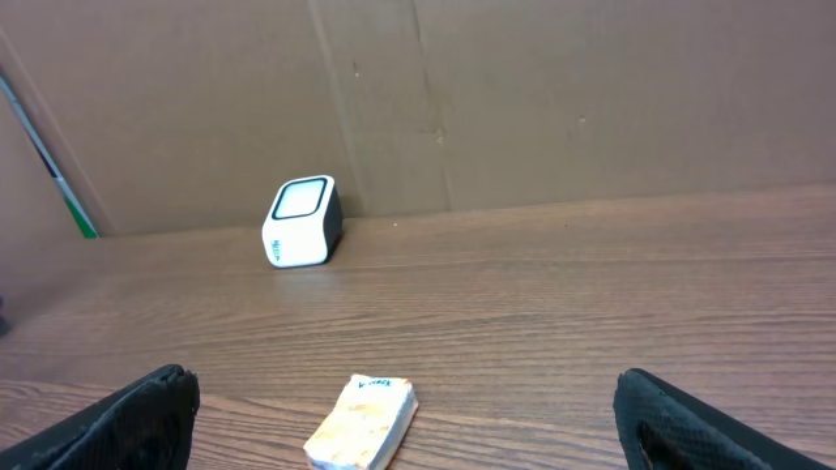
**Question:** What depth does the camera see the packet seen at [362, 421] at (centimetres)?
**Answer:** 29.1

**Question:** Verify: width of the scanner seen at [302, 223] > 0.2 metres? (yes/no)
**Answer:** no

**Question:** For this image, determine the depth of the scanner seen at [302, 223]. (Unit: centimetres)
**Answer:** 56.1

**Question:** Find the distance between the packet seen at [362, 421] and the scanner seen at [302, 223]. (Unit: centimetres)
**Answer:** 32.6

